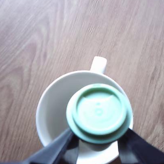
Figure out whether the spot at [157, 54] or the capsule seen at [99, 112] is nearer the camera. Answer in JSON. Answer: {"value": "capsule seen at [99, 112]"}
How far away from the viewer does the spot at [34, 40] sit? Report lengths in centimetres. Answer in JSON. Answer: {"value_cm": 25.8}
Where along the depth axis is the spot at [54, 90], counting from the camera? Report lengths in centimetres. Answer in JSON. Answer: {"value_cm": 16.7}
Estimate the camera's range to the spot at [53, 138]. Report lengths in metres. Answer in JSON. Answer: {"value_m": 0.160}
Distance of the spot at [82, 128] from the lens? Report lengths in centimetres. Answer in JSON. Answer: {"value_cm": 8.8}
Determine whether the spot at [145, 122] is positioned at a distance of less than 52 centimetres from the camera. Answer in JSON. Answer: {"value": true}
